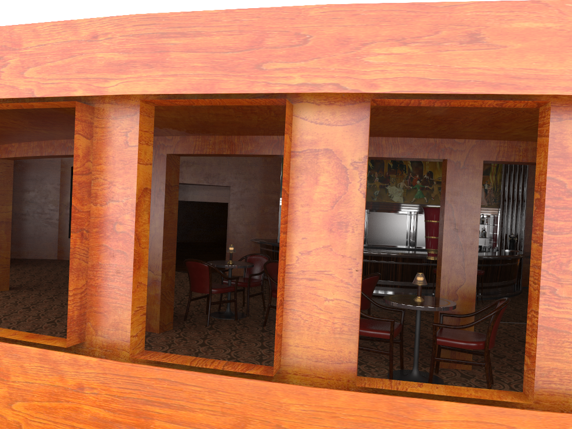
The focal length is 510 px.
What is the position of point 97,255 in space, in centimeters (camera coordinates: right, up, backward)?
(-115, -25, -312)

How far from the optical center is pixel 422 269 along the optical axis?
1163cm

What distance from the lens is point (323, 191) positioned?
277 centimetres

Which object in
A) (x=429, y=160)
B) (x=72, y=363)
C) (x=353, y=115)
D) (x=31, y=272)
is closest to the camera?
(x=353, y=115)

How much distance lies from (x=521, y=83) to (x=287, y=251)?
1.41m

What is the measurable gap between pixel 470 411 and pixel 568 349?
0.62 meters

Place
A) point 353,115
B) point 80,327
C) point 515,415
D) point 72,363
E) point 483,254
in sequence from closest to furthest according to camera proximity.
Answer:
point 515,415, point 353,115, point 72,363, point 80,327, point 483,254

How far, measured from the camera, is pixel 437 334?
4503 mm

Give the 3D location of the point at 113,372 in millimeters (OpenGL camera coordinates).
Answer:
(-951, -872, -2824)

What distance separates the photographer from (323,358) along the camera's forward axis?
2.77 m

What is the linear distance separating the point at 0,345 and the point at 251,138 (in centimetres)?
317

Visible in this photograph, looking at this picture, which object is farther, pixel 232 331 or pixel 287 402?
pixel 232 331

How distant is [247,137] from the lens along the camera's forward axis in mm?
5479

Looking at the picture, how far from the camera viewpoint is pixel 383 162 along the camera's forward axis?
1453 centimetres

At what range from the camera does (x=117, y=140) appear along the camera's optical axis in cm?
308

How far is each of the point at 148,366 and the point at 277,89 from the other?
1.63 m

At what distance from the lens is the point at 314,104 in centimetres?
278

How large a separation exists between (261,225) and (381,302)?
453 centimetres

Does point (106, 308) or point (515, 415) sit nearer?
point (515, 415)

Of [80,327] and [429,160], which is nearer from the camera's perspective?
[80,327]

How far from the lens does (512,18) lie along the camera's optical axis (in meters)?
2.40

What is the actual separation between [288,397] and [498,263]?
11.0 meters

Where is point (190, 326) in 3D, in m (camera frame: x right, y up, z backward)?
(-1.17, -1.37, -6.26)
